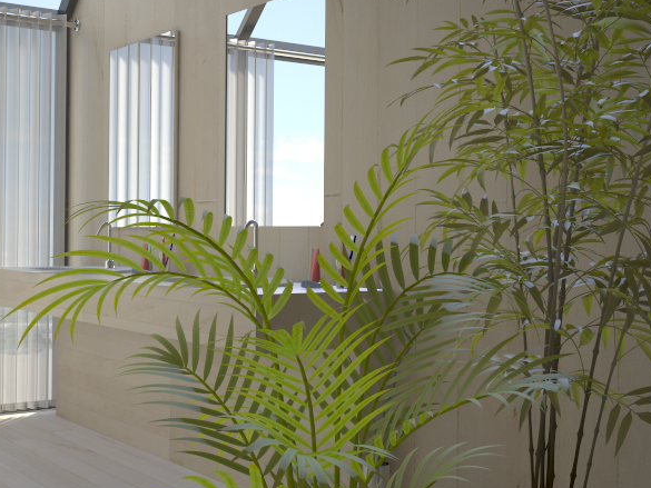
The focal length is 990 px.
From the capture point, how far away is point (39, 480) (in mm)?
3698

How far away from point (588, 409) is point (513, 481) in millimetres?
342

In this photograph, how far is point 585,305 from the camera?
7.35ft

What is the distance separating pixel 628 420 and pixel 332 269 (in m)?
0.75

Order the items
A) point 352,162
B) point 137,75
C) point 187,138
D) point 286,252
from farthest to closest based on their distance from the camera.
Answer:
point 137,75
point 187,138
point 286,252
point 352,162

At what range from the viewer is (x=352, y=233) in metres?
3.36

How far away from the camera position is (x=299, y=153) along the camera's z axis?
360cm

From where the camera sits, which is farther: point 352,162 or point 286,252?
point 286,252

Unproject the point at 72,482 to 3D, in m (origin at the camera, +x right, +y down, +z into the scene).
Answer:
(-0.96, 0.91, 3.68)

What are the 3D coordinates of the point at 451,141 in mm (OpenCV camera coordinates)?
(240, -197, 1916)

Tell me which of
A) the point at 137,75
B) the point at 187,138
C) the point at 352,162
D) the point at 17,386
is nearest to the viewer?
the point at 352,162

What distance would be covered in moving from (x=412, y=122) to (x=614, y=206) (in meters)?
1.05

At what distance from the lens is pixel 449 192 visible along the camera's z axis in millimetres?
3008

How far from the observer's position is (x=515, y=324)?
9.22 ft

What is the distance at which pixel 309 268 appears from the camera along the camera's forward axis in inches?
134

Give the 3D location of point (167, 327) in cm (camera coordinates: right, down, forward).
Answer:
(-53, 28, 329)

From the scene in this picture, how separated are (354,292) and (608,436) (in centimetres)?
63

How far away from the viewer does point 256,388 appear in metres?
3.58

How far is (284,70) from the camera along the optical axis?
3.68 m

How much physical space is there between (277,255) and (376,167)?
2.08 ft

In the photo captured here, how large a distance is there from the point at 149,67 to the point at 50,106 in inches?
33.7

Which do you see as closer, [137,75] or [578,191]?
[578,191]
